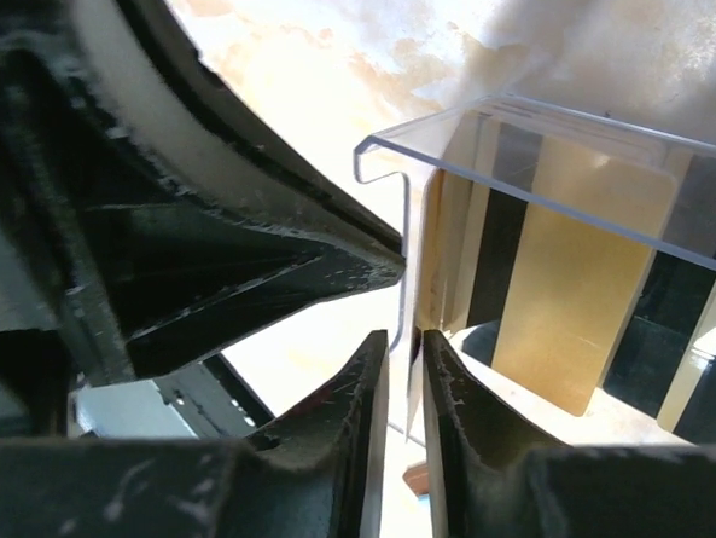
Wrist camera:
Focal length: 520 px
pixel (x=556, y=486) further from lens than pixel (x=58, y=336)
no
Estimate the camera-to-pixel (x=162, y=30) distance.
0.094 m
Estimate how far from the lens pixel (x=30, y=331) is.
0.108 m
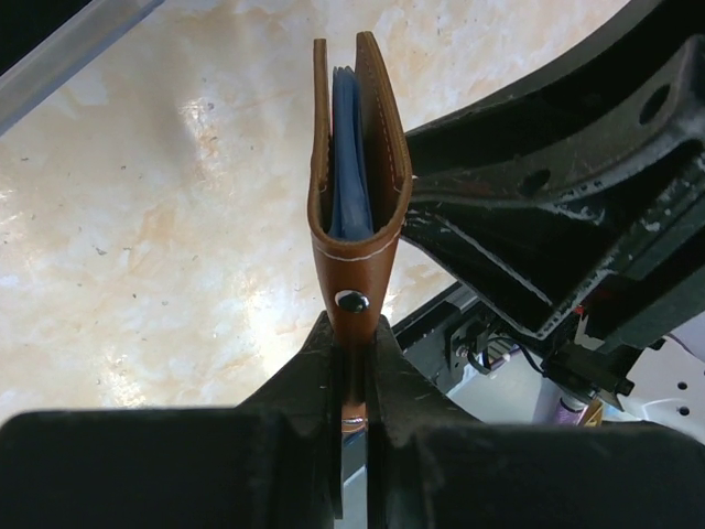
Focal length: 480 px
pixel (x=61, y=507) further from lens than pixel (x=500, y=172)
no
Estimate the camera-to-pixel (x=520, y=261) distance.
0.145 m
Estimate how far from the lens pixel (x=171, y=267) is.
0.244 m
